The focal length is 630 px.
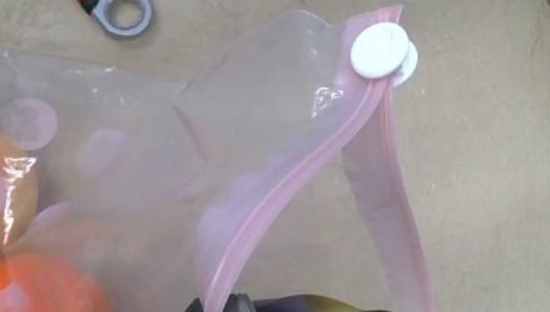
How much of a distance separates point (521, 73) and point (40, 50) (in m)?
0.285

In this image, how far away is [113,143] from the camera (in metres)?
0.338

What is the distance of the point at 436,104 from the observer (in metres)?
0.377

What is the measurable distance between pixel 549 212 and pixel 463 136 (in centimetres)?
6.7

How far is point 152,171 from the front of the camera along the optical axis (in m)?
0.333

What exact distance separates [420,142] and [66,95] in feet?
0.666

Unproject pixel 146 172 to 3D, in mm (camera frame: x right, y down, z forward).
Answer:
(-69, 9, 333)

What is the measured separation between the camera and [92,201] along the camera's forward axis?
31.7 cm

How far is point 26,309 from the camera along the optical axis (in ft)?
0.786

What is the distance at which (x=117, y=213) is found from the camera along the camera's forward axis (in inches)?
12.49

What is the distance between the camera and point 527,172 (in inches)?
14.73

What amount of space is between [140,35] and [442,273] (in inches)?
8.61

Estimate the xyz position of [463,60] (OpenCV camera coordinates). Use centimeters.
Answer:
(11.3, -5.7, 38.7)

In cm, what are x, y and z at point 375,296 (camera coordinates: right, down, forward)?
(5.5, 7.8, 34.3)

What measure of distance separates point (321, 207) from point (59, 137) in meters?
0.148

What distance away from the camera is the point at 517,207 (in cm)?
36.7

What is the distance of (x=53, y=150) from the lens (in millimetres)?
327
